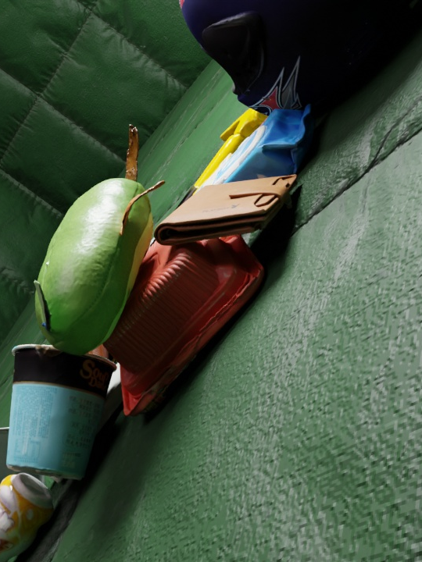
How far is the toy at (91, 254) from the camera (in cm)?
67.4
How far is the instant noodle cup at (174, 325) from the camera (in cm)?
69.1
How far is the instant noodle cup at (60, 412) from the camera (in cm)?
72.6
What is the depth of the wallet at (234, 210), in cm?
67.3
